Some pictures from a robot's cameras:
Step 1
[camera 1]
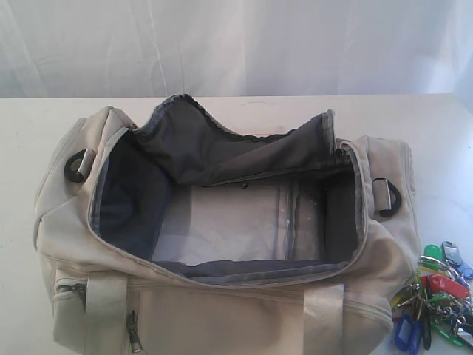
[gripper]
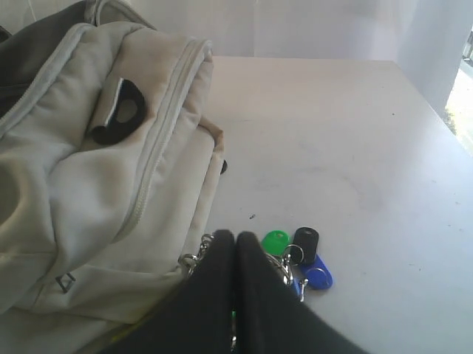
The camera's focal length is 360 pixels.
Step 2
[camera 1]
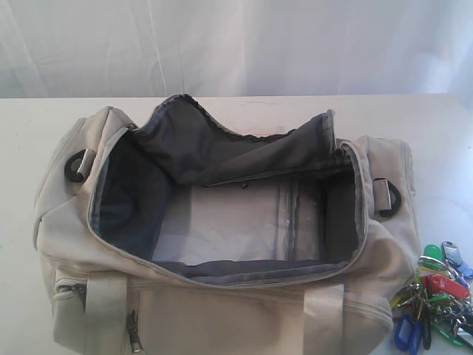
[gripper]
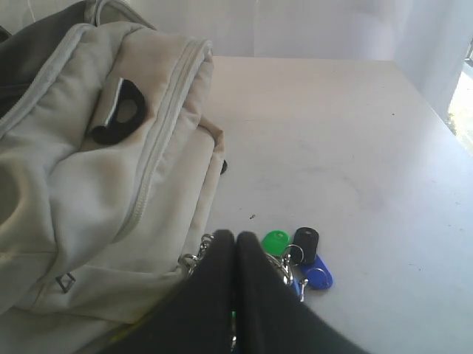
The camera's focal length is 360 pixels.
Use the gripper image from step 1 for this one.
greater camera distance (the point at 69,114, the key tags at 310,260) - The key tags at 310,260
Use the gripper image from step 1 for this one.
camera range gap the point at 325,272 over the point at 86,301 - 59 mm
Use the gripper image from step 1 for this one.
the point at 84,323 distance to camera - 238 mm
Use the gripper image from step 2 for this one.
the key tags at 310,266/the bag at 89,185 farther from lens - The key tags
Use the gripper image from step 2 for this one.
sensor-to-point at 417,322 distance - 254 mm
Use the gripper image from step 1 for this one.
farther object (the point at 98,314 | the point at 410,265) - The point at 410,265
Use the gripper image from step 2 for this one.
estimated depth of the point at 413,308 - 262 mm
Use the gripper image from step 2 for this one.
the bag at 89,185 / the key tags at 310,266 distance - 184 mm
